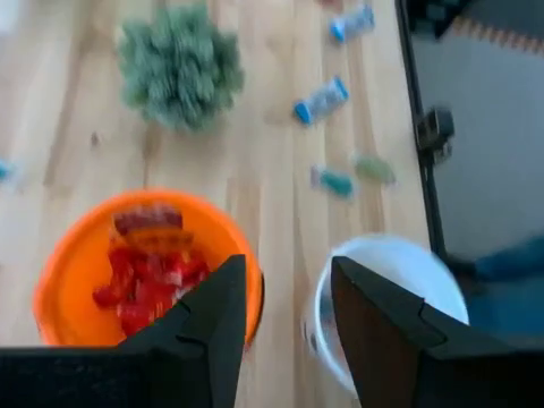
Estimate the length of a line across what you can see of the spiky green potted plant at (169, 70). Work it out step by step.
Actual size ≈ 12.9 cm
Edge pixels: (123, 75), (239, 63)
Size in the image = √((239 - 123)² + (75 - 63)²) = 117 px
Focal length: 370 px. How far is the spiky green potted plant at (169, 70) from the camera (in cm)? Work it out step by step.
Distance = focal length · actual size / size in the image = 370 · 12.9 / 117 = 40.8 cm
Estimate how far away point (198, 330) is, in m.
0.063
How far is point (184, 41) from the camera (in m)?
0.370
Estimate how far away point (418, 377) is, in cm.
6.0
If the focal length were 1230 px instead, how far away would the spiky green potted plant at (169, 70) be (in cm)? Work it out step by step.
Distance = focal length · actual size / size in the image = 1230 · 12.9 / 117 = 135.6 cm
